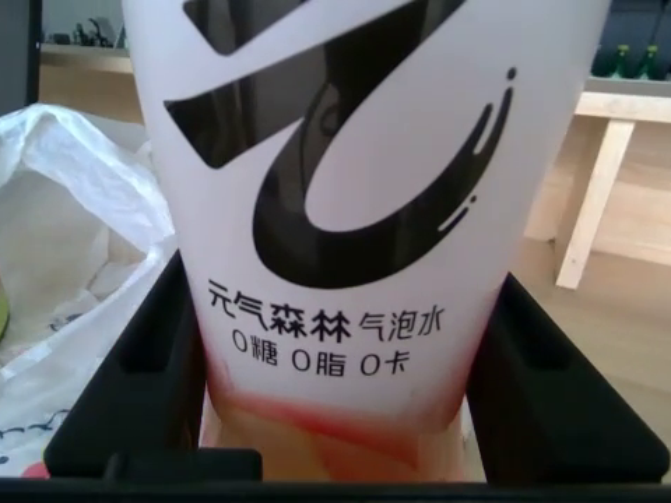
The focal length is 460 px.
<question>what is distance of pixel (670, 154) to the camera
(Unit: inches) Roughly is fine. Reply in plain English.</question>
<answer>Roughly 18in from the viewpoint.</answer>
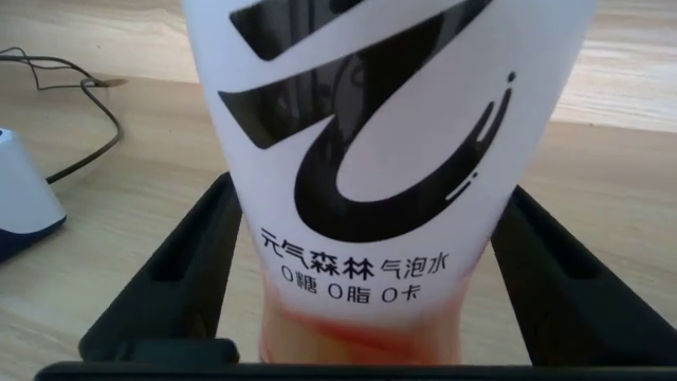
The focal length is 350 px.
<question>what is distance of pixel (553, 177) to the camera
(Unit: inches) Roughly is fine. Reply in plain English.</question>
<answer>Roughly 11in from the viewpoint.</answer>
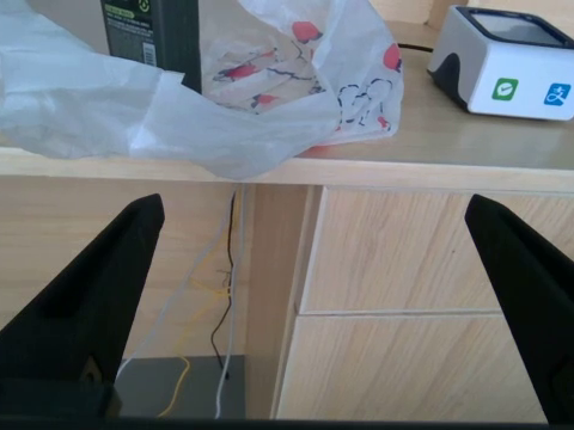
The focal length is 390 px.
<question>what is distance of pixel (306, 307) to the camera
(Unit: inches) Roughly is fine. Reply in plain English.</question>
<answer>Roughly 13in from the viewpoint.</answer>
